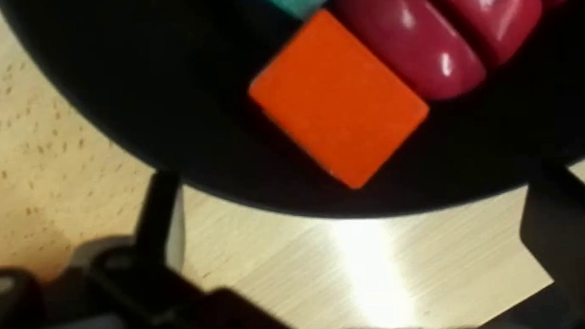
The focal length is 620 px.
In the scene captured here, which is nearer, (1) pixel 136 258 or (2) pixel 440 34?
(1) pixel 136 258

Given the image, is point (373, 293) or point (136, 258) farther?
point (373, 293)

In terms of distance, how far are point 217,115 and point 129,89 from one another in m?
0.026

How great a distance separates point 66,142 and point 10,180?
2.6 centimetres

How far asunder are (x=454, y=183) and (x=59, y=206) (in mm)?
140

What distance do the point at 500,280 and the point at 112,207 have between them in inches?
7.27

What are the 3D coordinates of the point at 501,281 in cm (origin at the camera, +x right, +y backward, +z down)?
(9.9, -30.0, 5.6)

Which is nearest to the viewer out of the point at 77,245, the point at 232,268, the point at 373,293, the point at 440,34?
the point at 440,34

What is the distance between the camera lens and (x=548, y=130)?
16.4cm

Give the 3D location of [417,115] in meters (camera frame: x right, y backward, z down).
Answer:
(0.029, -0.148, -0.011)

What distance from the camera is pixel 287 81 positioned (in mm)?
148

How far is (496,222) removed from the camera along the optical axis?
27.3cm

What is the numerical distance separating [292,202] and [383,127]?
29mm

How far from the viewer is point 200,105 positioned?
0.162 metres

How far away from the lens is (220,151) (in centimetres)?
15.8

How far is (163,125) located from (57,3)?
3.7 cm

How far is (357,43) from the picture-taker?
14.3 centimetres

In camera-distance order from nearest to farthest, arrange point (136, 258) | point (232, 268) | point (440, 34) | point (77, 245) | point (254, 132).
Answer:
point (136, 258) → point (440, 34) → point (254, 132) → point (77, 245) → point (232, 268)

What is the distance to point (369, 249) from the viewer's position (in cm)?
26.8

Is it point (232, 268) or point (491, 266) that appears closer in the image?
point (232, 268)

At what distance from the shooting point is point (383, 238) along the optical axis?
265mm

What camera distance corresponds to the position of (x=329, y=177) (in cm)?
16.4

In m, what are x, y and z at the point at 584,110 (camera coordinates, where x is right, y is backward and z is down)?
(0.074, -0.161, -0.014)
